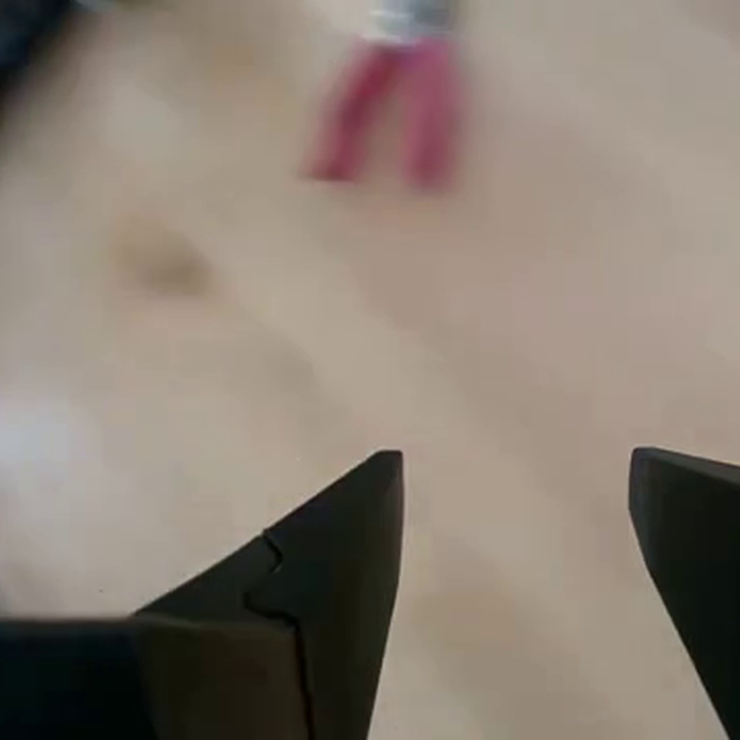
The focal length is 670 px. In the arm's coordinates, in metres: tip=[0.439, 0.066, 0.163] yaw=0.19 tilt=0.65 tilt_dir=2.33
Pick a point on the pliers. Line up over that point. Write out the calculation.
Pliers: at (408, 44)
Going straight down, the gripper lands at: (654, 483)
Error right in the picture ≈ -0.105 m
Error up in the picture ≈ 0.211 m
Picture right, in the arm's axes = (cos(yaw), sin(yaw)) = (cos(0.19), sin(0.19)) = (0.982, 0.189)
Picture up, in the arm's axes = (-sin(yaw), cos(yaw)) = (-0.189, 0.982)
Move = error right × picture right + error up × picture up = -0.105 × (0.982, 0.189) + 0.211 × (-0.189, 0.982) = (-0.143, 0.187) m
Target = tip + move = (0.439, 0.066) + (-0.143, 0.187) = (0.296, 0.253) m
Distance to move = √((-0.143)² + 0.187²) = 0.235 m
Lined up before moving (within 0.02 m)? 0.235 ≥ 0.02, so no
